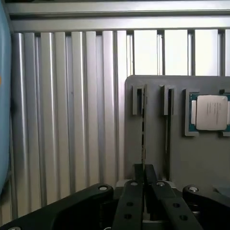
Depth to pixel (127, 125), please. Answer in mm. Roughly is fine. Use a full sentence.
=> The camera is separated from pixel (127, 125) by 243 mm.
How far into the scene is pixel (58, 52), counting from the camera, in mm? Roughly is fine. Use a full sentence.
=> The camera is separated from pixel (58, 52) by 251 mm.
Need depth of pixel (200, 88) from the camera. Answer in mm. Roughly is fine. Use a full sentence.
=> The estimated depth of pixel (200, 88) from the camera is 232 mm.
